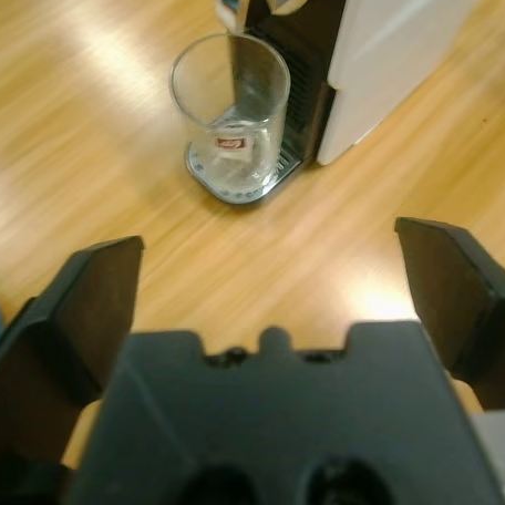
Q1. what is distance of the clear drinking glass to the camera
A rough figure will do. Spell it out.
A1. Twenty-seven centimetres.

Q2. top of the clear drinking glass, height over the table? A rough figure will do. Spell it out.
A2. Eleven centimetres.

